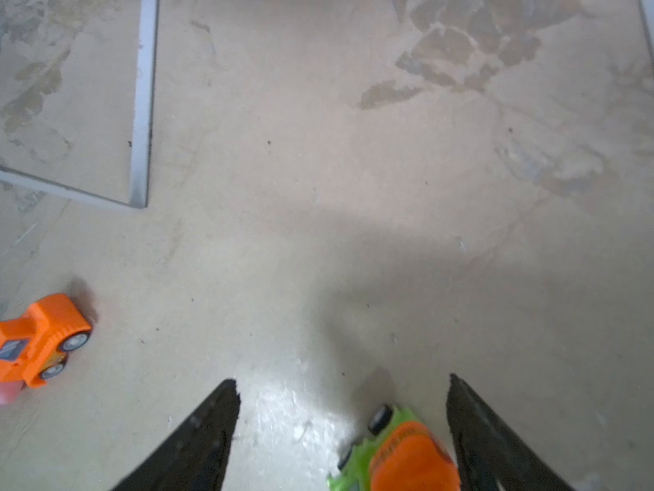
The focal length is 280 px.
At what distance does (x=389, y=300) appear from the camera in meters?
0.135

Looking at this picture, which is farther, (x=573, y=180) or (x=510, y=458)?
(x=573, y=180)

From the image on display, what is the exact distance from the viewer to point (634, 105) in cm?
11.8

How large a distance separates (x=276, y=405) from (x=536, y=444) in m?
0.118

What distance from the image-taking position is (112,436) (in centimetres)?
16.4

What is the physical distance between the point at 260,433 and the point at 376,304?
0.277ft

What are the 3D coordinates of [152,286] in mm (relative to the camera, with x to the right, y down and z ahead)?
(-102, 23, 169)

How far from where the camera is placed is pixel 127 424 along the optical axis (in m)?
0.162

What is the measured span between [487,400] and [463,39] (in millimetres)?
168

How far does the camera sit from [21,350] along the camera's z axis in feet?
0.513

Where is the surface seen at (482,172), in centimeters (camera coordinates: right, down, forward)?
(7.7, -3.4, 13.1)

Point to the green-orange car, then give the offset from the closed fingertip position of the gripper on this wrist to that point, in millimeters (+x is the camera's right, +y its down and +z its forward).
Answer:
(396, 454), offset (19, 16, -4)

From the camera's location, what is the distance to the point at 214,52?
0.589 feet

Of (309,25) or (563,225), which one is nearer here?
(563,225)

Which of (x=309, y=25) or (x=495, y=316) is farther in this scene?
(x=309, y=25)

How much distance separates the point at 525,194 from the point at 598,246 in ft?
0.119

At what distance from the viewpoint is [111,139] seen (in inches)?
7.53

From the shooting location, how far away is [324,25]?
162 mm
